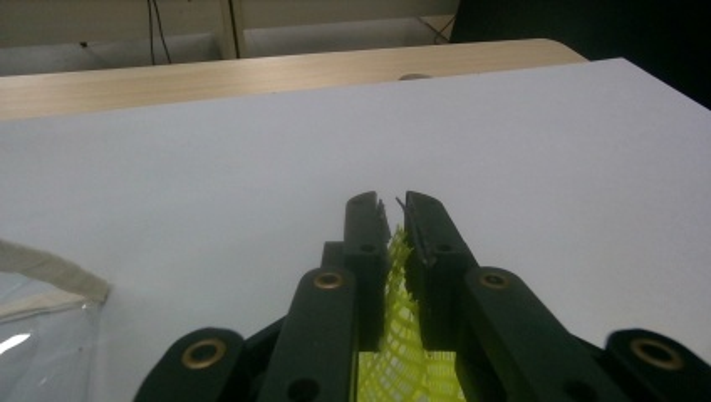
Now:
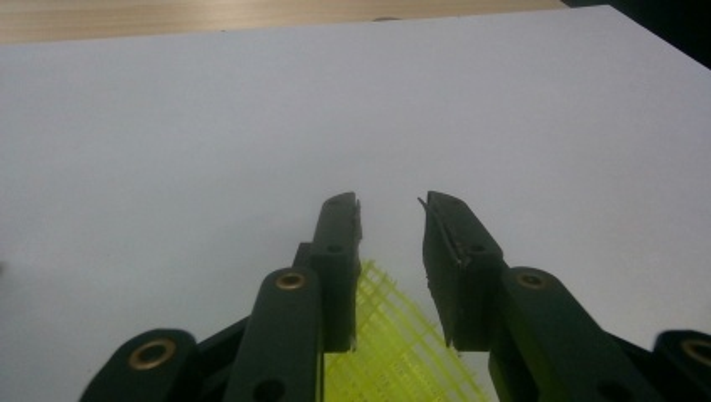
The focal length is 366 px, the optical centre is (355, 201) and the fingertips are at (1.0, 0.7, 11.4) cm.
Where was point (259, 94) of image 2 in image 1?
[302, 146]
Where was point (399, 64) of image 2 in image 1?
[424, 117]
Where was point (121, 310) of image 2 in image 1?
[196, 321]
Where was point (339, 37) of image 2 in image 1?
[371, 95]
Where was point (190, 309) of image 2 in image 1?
[249, 314]
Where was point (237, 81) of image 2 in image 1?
[285, 135]
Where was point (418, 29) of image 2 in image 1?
[441, 85]
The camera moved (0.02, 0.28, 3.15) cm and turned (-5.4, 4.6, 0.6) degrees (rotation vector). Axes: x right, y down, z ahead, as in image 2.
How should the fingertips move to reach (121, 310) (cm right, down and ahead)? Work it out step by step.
In image 1: (196, 321)
Lens distortion: small
Without the rotation = (196, 321) rotated by (5.4, -4.6, -0.6) degrees = (166, 289)
Parallax in x = 166 - 121 = 45 px
Pixels from centre = 166 - 355 = -189 px
Depth = (focal length * move right - pixels from centre * move ahead) / parallax = (366 * 0.02 - (-189) * 3.15) / 45 = (7.32 - (-595.35)) / 45 = 602.67 / 45 = 13.4 cm
Right of the camera: about -8.7 cm
Down from the camera: about 4.1 cm
Offset = (right, down, depth) - fingertips = (-8.7, 4.1, 13.4) - (1.0, 0.7, 11.4) = (-9.7, 3.4, 2.0) cm
If I closed now, would that point be between the fingertips? no
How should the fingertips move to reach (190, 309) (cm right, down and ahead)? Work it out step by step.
In image 1: (249, 314)
Lens distortion: small
Without the rotation = (249, 314) rotated by (5.4, -4.6, -0.6) degrees = (220, 281)
Parallax in x = 220 - 190 = 30 px
Pixels from centre = 220 - 355 = -135 px
Depth = (focal length * move right - pixels from centre * move ahead) / parallax = (366 * 0.02 - (-135) * 3.15) / 30 = (7.32 - (-425.25)) / 30 = 432.57 / 30 = 14.4 cm
Right of the camera = (x - centre x) * depth / focal length = (190 - 355) * 14.4 / 366 = -6.5 cm
Down from the camera = (y - centre y) * depth / focal length = (309 - 201) * 14.4 / 366 = 4.2 cm
Offset = (right, down, depth) - fingertips = (-6.5, 4.2, 14.4) - (1.0, 0.7, 11.4) = (-7.5, 3.5, 3.0) cm
If I closed now, would that point be between the fingertips? no
